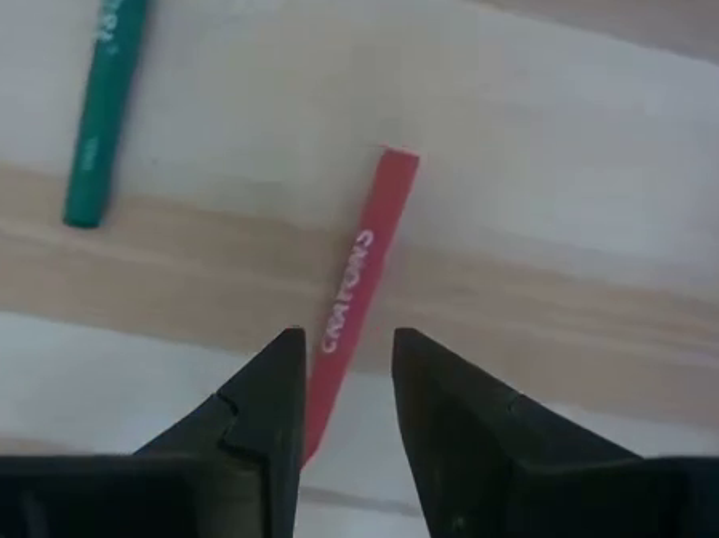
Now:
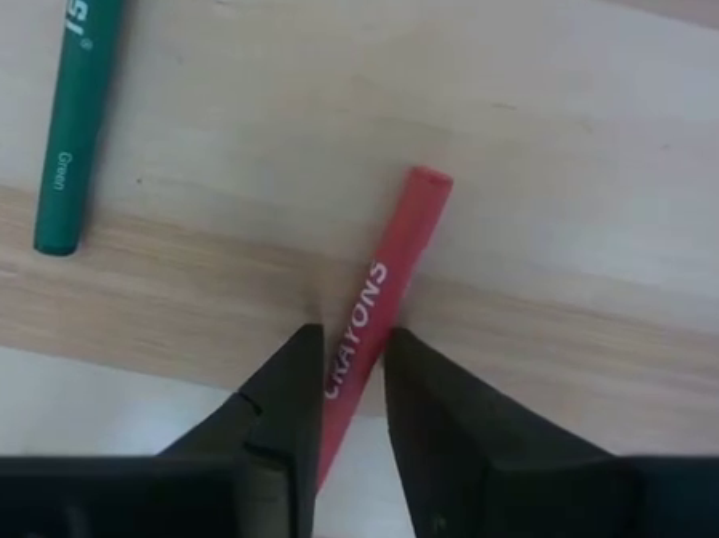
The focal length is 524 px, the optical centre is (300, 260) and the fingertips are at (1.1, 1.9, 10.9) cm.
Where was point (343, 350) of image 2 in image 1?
[338, 308]
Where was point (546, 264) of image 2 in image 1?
[509, 232]
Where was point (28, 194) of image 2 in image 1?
[59, 178]
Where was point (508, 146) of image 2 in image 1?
[464, 131]
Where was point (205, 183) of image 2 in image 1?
[209, 165]
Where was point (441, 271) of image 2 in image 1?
[416, 237]
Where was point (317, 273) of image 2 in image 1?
[309, 242]
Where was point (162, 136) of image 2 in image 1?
[174, 126]
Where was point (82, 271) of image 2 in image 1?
[104, 244]
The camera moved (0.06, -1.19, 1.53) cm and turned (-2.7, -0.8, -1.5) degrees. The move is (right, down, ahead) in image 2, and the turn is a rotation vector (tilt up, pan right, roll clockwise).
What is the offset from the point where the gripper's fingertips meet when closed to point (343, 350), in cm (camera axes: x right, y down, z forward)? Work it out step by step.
Match in image 1: (338, 308)
Lens distortion: small
Corrected for the turn = (338, 308) rotated by (2.7, 0.8, 1.5) degrees = (344, 284)
Parallax in y = 284 - 350 = -66 px
Pixels from centre = 284 - 260 = 24 px
Depth = (focal length * move down - pixels from centre * move ahead) / parallax = (524 * (-1.19) - 24 * 1.53) / (-66) = (-623.56 - 36.72) / (-66) = -660.28 / (-66) = 10.0 cm
Right of the camera = (x - centre x) * depth / focal length = (343 - 300) * 10.0 / 524 = 0.8 cm
Down from the camera = (y - centre y) * depth / focal length = (350 - 260) * 10.0 / 524 = 1.7 cm
Offset = (right, down, depth) - fingertips = (0.8, 1.7, 10.0) - (1.1, 1.9, 10.9) = (-0.3, -0.2, -0.9) cm
If I closed now, would that point be between the fingertips? yes
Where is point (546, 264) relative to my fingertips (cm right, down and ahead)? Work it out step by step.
Match in image 1: (509, 232)
Lens distortion: small
Corrected for the turn = (509, 232) rotated by (2.7, 0.8, 1.5) degrees = (519, 213)
Parallax in y = 213 - 264 = -51 px
Pixels from centre = 213 - 260 = -47 px
Depth = (focal length * move down - pixels from centre * move ahead) / parallax = (524 * (-1.19) - (-47) * 1.53) / (-51) = (-623.56 - (-71.91)) / (-51) = -551.65 / (-51) = 10.8 cm
Right of the camera = (x - centre x) * depth / focal length = (546 - 300) * 10.8 / 524 = 5.1 cm
Down from the camera = (y - centre y) * depth / focal length = (264 - 260) * 10.8 / 524 = 0.1 cm
Offset = (right, down, depth) - fingertips = (5.1, 0.1, 10.8) - (1.1, 1.9, 10.9) = (4.0, -1.8, -0.1) cm
If I closed now, would that point be between the fingertips? maybe
